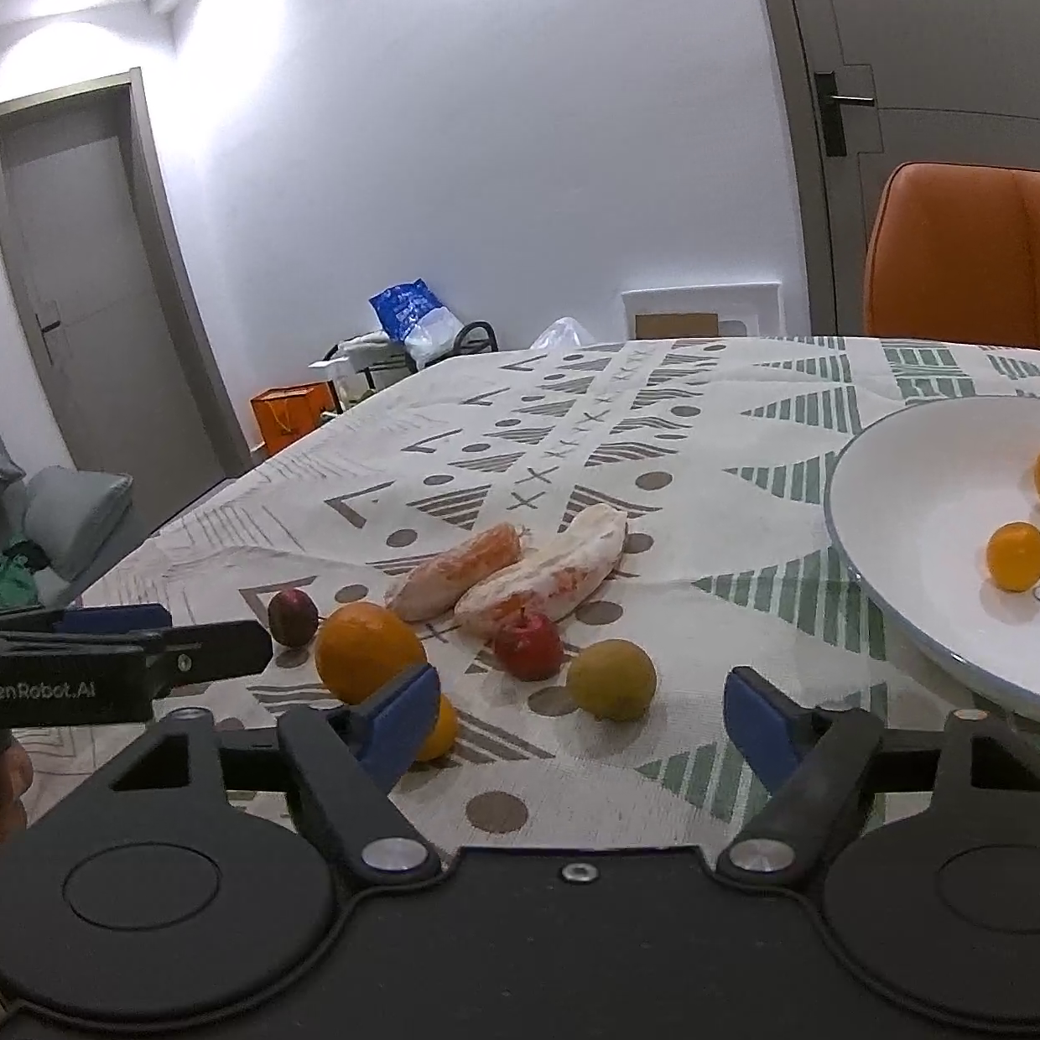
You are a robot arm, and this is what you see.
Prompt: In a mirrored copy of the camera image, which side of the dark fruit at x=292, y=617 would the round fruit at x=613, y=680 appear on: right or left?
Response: Left

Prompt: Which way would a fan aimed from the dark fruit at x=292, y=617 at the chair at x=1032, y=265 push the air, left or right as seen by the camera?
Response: Right

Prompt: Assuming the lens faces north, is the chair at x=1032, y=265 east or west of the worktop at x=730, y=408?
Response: East

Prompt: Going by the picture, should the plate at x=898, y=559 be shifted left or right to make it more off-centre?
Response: Right

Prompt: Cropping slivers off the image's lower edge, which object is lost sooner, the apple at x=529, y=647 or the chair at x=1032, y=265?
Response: The apple

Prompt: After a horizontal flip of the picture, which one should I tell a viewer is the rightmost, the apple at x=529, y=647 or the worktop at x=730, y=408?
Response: The apple

